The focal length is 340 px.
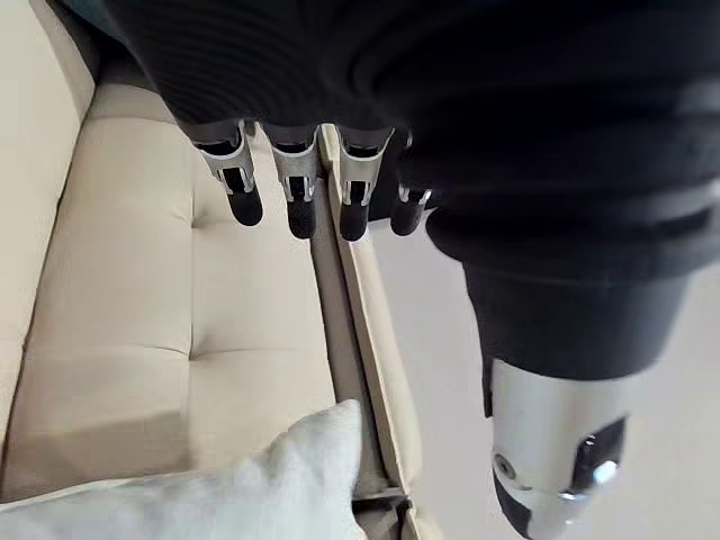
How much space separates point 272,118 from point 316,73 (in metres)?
0.021

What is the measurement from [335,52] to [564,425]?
9.2cm

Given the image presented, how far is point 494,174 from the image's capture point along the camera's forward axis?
0.055 metres

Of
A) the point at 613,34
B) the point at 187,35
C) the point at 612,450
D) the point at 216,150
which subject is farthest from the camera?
the point at 216,150

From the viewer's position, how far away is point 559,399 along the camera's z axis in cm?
7.8

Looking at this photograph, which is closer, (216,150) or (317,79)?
(317,79)

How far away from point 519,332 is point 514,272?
0.055ft

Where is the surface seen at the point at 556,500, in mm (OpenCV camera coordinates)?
(51, 60, 93)

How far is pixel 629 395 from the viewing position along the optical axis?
2.83 inches

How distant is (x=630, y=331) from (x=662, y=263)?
14 millimetres

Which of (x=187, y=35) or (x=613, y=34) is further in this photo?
(x=187, y=35)

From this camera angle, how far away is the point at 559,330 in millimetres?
67

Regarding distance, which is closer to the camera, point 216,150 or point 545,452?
point 545,452

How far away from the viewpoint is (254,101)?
0.076 m

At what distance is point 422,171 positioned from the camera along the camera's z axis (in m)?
0.065

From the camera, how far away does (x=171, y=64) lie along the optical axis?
6.8 centimetres

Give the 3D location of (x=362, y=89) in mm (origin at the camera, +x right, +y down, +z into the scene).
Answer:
(-1, -36, 64)

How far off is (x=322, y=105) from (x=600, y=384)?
0.083 m

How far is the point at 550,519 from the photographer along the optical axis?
99mm

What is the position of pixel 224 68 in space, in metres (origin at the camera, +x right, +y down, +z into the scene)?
(-0.028, -0.042, 0.067)

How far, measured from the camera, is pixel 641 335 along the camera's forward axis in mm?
62

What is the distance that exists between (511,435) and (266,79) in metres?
0.103

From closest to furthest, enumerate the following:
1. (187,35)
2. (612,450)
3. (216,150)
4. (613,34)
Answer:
(613,34) → (187,35) → (612,450) → (216,150)
